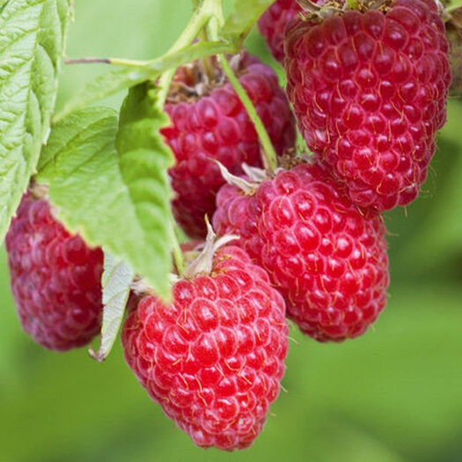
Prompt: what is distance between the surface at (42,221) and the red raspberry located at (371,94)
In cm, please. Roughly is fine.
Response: I'd say 5 centimeters.

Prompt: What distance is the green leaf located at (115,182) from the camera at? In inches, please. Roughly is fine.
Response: I'd estimate 7 inches.

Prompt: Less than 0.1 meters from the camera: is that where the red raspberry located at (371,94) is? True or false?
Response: false

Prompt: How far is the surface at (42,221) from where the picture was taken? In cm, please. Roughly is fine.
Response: It's roughly 21 centimeters from the lens.

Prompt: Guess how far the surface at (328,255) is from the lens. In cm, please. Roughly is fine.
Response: Maybe 20 centimeters.

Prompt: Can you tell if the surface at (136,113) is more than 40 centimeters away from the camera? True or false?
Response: false

